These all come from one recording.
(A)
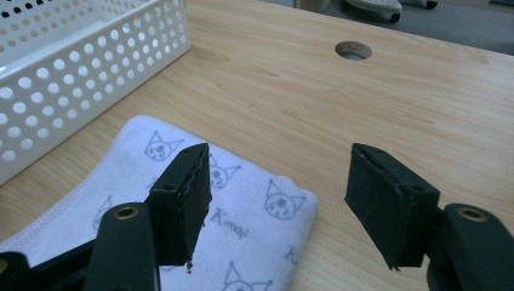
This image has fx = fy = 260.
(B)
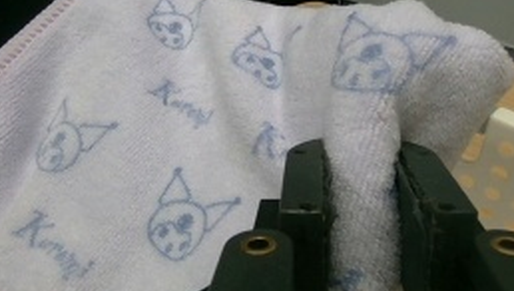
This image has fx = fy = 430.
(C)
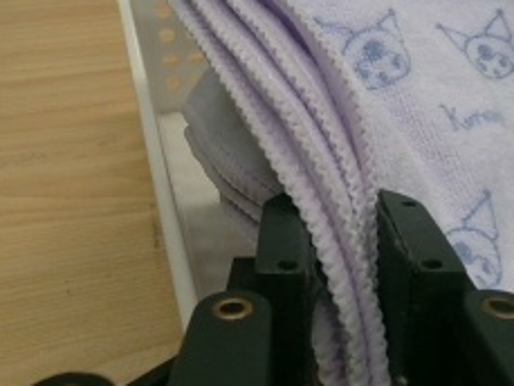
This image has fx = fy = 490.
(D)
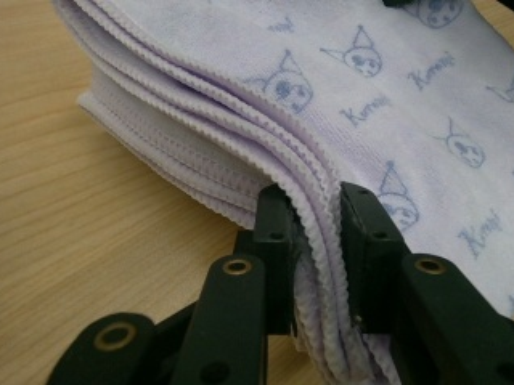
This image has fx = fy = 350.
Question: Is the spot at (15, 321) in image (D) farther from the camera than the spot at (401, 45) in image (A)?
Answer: no

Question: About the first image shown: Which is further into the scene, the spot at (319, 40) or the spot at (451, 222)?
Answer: the spot at (319, 40)

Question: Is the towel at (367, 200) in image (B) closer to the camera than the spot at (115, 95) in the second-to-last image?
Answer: yes

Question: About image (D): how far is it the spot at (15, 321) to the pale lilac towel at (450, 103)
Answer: 19.9 cm

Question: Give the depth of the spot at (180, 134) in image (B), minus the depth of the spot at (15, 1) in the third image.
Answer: -27.0 cm

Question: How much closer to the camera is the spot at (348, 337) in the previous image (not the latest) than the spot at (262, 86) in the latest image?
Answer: 3.2 cm

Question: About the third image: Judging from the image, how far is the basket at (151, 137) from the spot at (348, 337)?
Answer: 12.3 cm

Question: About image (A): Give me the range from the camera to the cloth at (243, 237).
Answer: 16.6 cm

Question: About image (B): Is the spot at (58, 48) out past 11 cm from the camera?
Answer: yes

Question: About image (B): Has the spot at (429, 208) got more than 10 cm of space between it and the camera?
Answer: no

